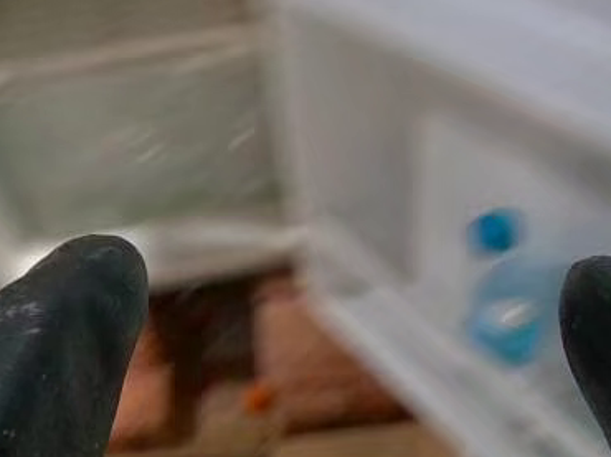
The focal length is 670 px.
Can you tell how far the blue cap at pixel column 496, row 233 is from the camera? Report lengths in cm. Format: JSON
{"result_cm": 44.8}

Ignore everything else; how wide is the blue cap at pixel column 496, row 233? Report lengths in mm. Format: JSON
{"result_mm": 34}

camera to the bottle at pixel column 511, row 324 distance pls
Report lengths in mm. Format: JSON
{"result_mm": 475}

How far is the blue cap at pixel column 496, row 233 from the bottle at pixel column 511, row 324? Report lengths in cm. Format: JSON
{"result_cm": 7.2}

